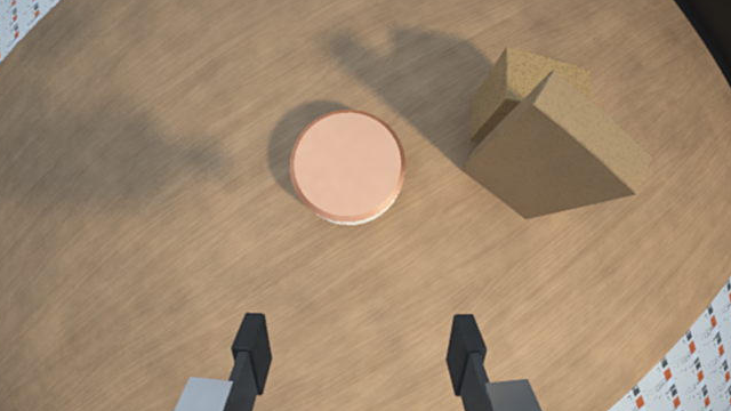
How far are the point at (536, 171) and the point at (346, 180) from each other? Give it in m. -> 0.129 m
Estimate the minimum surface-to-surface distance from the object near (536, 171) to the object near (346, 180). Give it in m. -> 0.048 m
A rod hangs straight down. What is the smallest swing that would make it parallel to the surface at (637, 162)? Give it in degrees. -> 90°
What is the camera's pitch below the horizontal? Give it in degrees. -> 83°
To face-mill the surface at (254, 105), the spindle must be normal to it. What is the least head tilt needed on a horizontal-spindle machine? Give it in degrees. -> 90°
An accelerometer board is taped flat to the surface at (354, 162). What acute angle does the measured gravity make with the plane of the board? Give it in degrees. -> 90°
